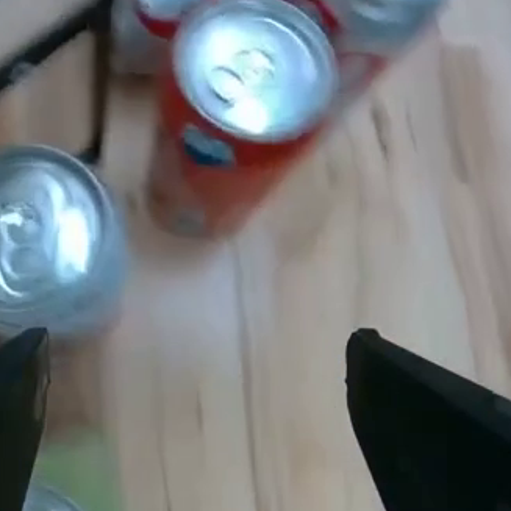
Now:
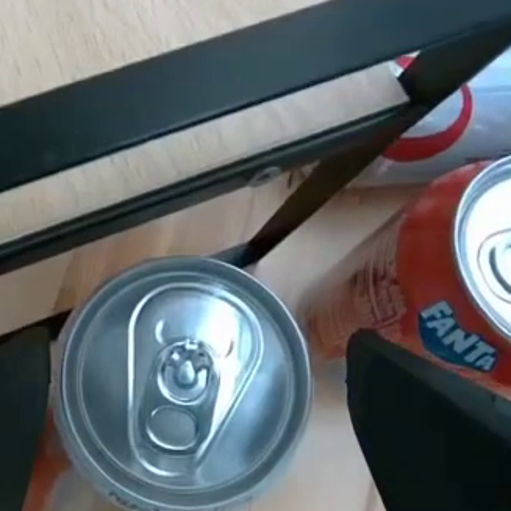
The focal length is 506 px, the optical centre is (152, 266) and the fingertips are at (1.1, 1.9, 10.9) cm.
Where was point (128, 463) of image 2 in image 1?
[7, 297]
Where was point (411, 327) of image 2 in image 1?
[182, 148]
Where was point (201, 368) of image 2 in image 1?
[30, 218]
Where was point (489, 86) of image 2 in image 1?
out of view
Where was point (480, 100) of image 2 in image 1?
out of view
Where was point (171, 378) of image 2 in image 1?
[13, 233]
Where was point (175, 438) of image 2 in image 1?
[32, 270]
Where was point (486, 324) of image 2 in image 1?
[217, 128]
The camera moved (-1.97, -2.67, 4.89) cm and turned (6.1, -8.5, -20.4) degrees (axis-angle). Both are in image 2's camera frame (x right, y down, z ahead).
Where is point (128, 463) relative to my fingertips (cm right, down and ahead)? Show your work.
In image 1: (7, 297)
Lens distortion: small
Corrected for the turn = (7, 297) rotated by (-6.1, 8.5, 20.4) degrees = (72, 310)
Shift in y = 310 - 463 = -153 px
Pixels from centre = 310 - 266 = 44 px
Depth = (focal length * move down - pixels from centre * move ahead) / shift = (506 * (-2.67) - 44 * 4.89) / (-153) = (-1351.02 - 215.16) / (-153) = -1566.18 / (-153) = 10.2 cm
Right of the camera = (x - centre x) * depth / focal length = (128 - 152) * 10.2 / 506 = -0.5 cm
Down from the camera = (y - centre y) * depth / focal length = (463 - 266) * 10.2 / 506 = 4.0 cm
Offset = (right, down, depth) - fingertips = (-0.5, 4.0, 10.2) - (1.1, 1.9, 10.9) = (-1.6, 2.1, -0.7) cm
Between the fingers? maybe
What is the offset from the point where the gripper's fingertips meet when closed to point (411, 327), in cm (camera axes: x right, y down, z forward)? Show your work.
In image 1: (182, 148)
Lens distortion: small
Corrected for the turn = (182, 148) rotated by (-6.1, 8.5, 20.4) degrees = (286, 232)
Shift in x = 286 - 411 = -125 px
Pixels from centre = 286 - 152 = 134 px
Depth = (focal length * move right - pixels from centre * move ahead) / shift = (506 * (-1.97) - 134 * 4.89) / (-125) = (-996.82 - 655.26) / (-125) = -1652.08 / (-125) = 13.2 cm
Right of the camera = (x - centre x) * depth / focal length = (411 - 152) * 13.2 / 506 = 6.8 cm
Down from the camera = (y - centre y) * depth / focal length = (327 - 266) * 13.2 / 506 = 1.6 cm
Offset = (right, down, depth) - fingertips = (6.8, 1.6, 13.2) - (1.1, 1.9, 10.9) = (5.7, -0.3, 2.3) cm
Between the fingers? no
